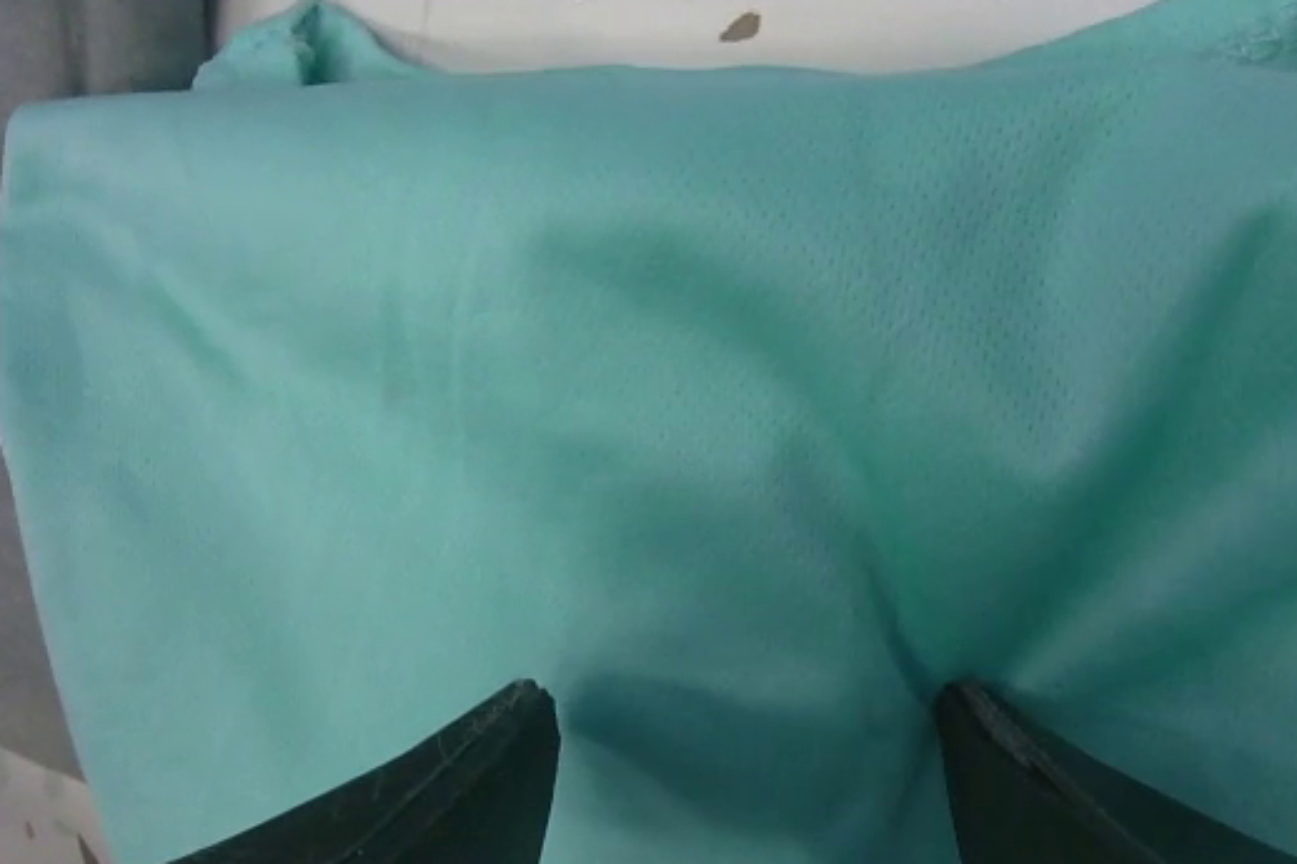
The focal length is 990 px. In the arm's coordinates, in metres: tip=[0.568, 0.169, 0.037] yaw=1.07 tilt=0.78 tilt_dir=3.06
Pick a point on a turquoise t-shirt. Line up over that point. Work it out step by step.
Turquoise t-shirt: at (747, 404)
Going straight down, the gripper lands at: (744, 699)
Gap right in the picture ≈ 0.006 m
Gap up in the picture ≈ 0.044 m
Picture right, in the arm's axes = (cos(yaw), sin(yaw)) = (cos(1.07), sin(1.07)) = (0.480, 0.877)
Picture up, in the arm's axes = (-sin(yaw), cos(yaw)) = (-0.877, 0.480)
Move = gap right × picture right + gap up × picture up = 0.006 × (0.480, 0.877) + 0.044 × (-0.877, 0.480) = (-0.036, 0.026) m
Goal = tip + move = (0.568, 0.169) + (-0.036, 0.026) = (0.532, 0.195) m
Length of the move = √((-0.036)² + 0.026²) = 0.044 m
Lined up already (within 0.02 m)? 0.044 ≥ 0.02, so no
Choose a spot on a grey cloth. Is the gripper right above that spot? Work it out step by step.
Grey cloth: at (23, 33)
Going straight down, the gripper lands at: (744, 699)
Gap right in the picture ≈ -0.136 m
Gap up in the picture ≈ 0.110 m
Picture right, in the arm's axes = (cos(yaw), sin(yaw)) = (cos(1.07), sin(1.07)) = (0.480, 0.877)
Picture up, in the arm's axes = (-sin(yaw), cos(yaw)) = (-0.877, 0.480)
Move = gap right × picture right + gap up × picture up = -0.136 × (0.480, 0.877) + 0.110 × (-0.877, 0.480) = (-0.162, -0.066) m
Goal = tip + move = (0.568, 0.169) + (-0.162, -0.066) = (0.406, 0.103) m
Length of the move = √((-0.162)² + (-0.066)²) = 0.175 m
Lined up (within 0.02 m)? 0.175 ≥ 0.02, so no
